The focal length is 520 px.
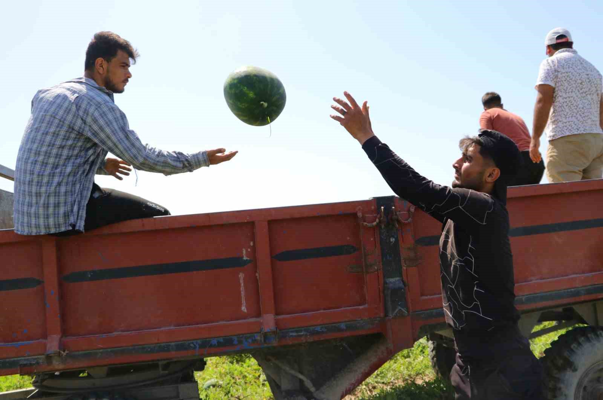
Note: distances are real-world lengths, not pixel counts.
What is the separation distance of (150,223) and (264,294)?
32.8 inches

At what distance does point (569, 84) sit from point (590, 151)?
0.64 m

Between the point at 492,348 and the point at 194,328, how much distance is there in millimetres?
1728

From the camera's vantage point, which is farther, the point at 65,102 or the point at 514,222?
the point at 514,222

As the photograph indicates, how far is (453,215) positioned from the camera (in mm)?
2652

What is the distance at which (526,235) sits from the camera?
149 inches

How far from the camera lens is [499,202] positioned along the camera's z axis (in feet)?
9.16

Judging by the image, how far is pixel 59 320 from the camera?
122 inches

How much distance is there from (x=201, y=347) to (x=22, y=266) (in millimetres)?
1188

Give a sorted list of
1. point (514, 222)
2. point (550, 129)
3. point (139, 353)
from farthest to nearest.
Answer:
1. point (550, 129)
2. point (514, 222)
3. point (139, 353)

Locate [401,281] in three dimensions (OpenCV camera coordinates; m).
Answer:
(0.66, 0.54, 3.41)

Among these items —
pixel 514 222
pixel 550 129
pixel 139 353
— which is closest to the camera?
pixel 139 353

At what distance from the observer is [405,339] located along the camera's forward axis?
3412 millimetres

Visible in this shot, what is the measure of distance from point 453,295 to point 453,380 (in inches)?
18.7

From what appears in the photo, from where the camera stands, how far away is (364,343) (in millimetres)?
3705

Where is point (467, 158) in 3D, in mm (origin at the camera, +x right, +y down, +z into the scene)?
(911, -227, 2857)

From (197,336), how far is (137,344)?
1.18 ft

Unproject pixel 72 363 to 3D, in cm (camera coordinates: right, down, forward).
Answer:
(-137, 98, 312)

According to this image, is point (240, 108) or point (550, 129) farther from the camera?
point (550, 129)

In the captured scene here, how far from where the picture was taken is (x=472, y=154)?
2.81 meters

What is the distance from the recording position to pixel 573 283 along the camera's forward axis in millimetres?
3832

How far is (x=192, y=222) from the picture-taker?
3.22 metres
